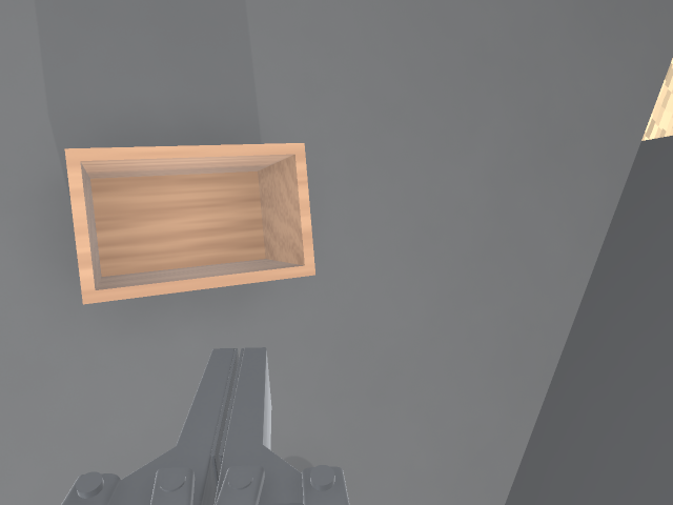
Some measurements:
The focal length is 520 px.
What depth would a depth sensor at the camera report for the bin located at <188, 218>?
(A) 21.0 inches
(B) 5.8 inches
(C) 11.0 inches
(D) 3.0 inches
(C) 11.0 inches
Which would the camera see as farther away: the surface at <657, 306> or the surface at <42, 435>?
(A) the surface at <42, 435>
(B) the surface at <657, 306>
(B) the surface at <657, 306>
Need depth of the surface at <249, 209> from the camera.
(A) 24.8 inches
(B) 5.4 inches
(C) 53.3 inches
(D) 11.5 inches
(D) 11.5 inches
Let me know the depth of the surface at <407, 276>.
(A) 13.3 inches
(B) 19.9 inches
(A) 13.3 inches
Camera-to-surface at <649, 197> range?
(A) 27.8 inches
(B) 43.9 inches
(A) 27.8 inches
